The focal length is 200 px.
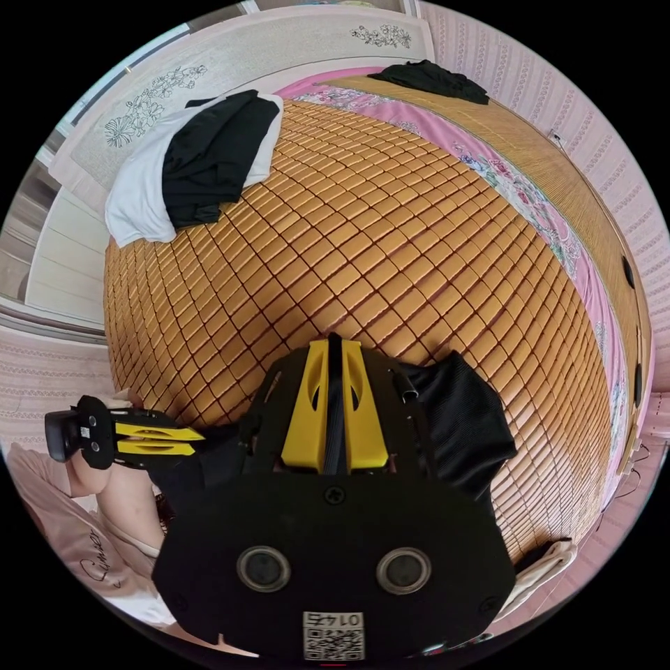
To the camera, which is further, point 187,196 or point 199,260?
point 199,260

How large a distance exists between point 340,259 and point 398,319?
0.412 ft

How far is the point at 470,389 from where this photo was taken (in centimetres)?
21.6

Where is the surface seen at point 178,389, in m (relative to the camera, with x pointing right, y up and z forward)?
(-0.297, -0.092, 0.289)

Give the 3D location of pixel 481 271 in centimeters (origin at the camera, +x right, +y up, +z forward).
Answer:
(23.9, 11.3, 25.8)

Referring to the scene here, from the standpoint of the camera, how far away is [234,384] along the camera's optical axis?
0.913 feet

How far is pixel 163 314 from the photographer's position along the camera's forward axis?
1.018 feet

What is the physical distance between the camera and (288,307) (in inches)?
11.12

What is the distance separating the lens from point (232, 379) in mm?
280

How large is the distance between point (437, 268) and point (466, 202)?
189 millimetres

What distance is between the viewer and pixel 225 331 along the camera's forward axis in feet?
0.95

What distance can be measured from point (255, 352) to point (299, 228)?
8.45 inches

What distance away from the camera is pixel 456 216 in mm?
274

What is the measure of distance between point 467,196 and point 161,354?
0.70 m

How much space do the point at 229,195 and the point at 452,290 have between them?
0.40 meters

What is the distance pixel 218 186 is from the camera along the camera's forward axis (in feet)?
0.74

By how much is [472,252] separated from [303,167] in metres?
0.37

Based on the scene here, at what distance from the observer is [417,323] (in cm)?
26.1

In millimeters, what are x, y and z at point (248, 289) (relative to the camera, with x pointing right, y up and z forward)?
(-143, 82, 293)

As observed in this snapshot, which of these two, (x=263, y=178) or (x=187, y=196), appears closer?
(x=187, y=196)
